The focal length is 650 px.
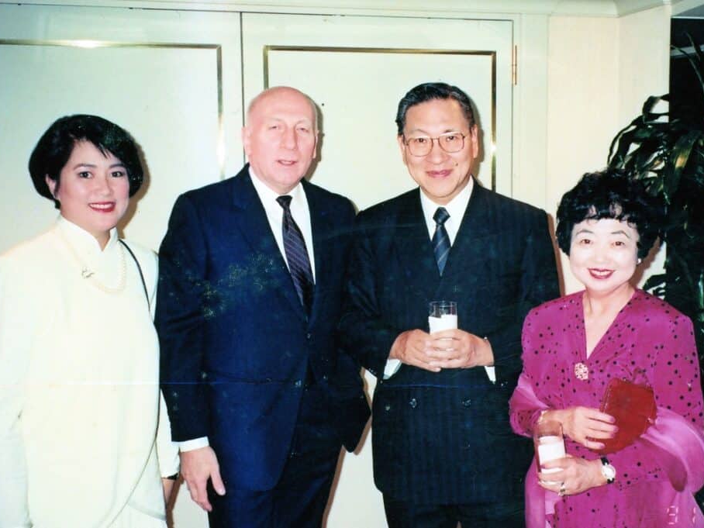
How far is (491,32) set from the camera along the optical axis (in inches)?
99.1

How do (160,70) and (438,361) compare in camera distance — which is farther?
(160,70)

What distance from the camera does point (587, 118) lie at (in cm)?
262

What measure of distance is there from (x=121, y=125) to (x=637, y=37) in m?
1.99

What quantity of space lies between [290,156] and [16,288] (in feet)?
2.57

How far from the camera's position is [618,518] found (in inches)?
59.0

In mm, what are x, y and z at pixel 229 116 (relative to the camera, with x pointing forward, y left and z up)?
(2398, 449, 539)

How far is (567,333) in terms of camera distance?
1556mm

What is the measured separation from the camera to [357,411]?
1.96 meters

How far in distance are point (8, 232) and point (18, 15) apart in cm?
74

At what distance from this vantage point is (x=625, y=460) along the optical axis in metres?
1.44

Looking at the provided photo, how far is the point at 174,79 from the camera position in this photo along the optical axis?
7.71 ft

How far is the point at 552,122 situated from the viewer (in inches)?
102

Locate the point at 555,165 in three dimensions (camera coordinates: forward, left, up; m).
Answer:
(2.63, -0.83, 0.40)

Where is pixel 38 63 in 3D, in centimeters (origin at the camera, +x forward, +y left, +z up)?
(226, 108, 69)

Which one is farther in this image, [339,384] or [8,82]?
[8,82]

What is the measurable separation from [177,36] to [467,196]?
1235 mm

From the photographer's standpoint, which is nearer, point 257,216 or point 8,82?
point 257,216

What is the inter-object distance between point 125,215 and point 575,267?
5.43 feet

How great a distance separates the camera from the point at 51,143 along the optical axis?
1755 millimetres

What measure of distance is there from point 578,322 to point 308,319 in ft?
2.35
